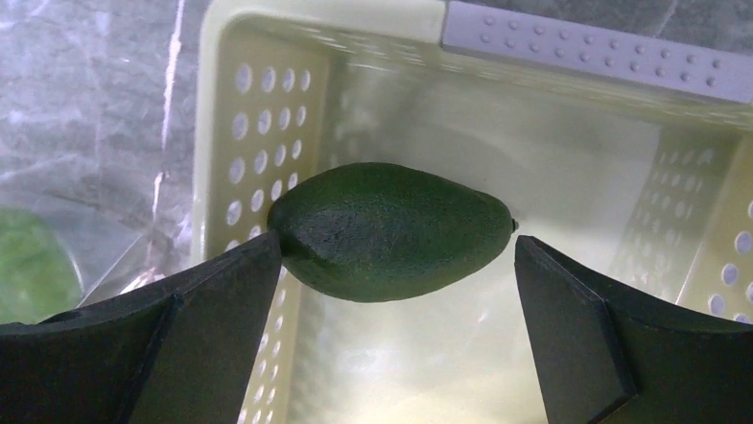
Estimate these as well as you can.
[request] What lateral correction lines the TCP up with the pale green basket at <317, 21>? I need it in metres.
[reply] 0.020 m to the left.
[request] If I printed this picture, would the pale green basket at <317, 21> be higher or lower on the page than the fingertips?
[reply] Higher.
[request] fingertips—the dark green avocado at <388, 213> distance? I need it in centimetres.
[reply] 1.2 cm.
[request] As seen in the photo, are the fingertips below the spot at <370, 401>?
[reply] No.
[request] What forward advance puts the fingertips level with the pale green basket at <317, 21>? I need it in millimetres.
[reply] 23 mm.
